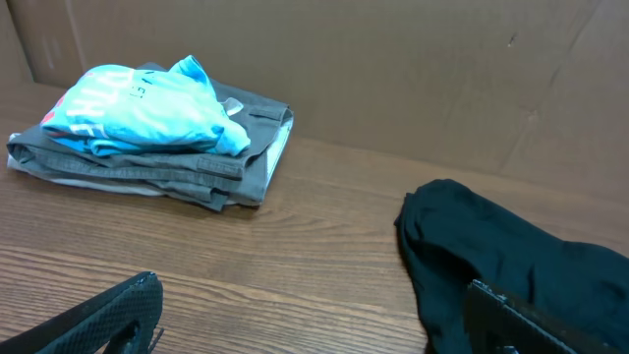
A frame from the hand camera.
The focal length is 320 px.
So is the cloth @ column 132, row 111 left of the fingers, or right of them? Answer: left
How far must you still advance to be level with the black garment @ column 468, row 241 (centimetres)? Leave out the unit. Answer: 23.4
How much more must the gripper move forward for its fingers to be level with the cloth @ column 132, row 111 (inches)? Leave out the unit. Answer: 10.1
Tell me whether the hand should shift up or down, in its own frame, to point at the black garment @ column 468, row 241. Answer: down
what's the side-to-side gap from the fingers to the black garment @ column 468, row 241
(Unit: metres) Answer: 0.180 right
